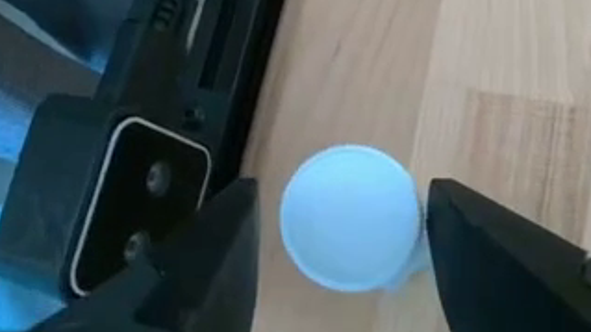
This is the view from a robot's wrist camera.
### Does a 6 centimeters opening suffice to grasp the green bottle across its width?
yes

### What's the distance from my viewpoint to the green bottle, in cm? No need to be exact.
10 centimeters

